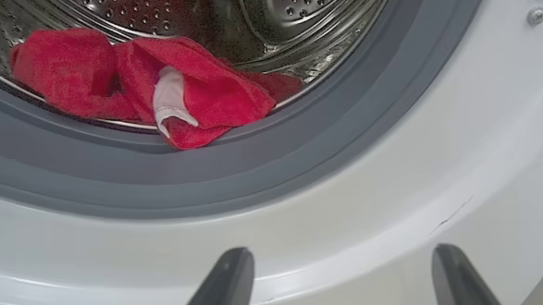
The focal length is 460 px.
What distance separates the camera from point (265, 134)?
0.961 ft

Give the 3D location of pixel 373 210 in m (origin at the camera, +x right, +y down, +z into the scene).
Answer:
(0.069, 0.040, 0.299)

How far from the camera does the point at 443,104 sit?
0.825 ft

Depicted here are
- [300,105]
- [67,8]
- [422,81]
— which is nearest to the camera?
[422,81]

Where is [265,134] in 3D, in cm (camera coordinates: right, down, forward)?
(-0.3, -1.0, 29.4)

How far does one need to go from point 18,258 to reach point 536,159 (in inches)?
13.04

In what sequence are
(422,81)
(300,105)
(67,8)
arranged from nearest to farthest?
(422,81), (300,105), (67,8)

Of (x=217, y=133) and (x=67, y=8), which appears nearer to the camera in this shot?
(x=217, y=133)

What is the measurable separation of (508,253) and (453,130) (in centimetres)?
12.3

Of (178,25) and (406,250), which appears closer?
(406,250)

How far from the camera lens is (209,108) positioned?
331mm

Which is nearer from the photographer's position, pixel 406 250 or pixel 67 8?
pixel 406 250

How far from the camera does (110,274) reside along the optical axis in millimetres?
325

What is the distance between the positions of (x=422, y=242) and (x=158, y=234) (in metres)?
0.175

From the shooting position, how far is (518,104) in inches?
9.82

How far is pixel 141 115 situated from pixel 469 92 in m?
0.217

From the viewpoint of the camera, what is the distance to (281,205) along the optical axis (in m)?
0.295

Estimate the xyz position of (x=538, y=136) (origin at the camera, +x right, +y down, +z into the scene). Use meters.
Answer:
(0.157, -0.010, 0.249)

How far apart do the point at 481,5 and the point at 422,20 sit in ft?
0.098

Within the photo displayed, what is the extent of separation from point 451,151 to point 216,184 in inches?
5.73

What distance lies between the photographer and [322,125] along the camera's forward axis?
0.866 feet

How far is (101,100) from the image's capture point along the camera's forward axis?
318 millimetres

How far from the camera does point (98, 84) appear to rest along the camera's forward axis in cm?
31.9
